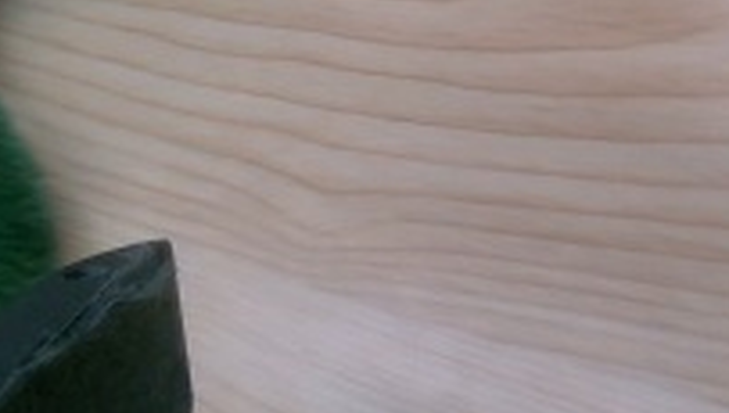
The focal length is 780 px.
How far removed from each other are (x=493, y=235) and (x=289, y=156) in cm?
4.6

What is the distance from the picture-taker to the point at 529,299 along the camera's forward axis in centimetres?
12.6

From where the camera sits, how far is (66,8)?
0.21 meters

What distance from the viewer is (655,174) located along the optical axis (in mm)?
134

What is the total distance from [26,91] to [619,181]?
0.440 ft

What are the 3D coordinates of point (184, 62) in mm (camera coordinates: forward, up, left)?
(184, 32, 39)

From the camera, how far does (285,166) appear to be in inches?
6.21

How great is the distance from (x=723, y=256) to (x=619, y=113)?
0.121ft

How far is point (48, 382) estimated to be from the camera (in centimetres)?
7.0

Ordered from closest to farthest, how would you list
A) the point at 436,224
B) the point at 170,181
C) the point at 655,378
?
the point at 655,378
the point at 436,224
the point at 170,181

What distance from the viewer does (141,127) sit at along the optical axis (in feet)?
0.57

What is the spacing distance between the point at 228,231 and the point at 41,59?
7.7cm

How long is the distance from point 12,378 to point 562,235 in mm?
90

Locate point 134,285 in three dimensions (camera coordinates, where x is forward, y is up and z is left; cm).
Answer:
(8.4, -0.8, 2.3)

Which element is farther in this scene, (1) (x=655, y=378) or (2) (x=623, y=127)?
(2) (x=623, y=127)

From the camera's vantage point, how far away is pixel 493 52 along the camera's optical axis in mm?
162

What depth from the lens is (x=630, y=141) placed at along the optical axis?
14.0 centimetres

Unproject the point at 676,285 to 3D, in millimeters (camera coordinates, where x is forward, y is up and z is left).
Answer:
(120, -13, -51)

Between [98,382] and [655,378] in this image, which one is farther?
[655,378]

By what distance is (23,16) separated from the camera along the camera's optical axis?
0.21 m

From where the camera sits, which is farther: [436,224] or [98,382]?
[436,224]

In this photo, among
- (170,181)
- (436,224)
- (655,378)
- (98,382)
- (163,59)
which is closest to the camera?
(98,382)
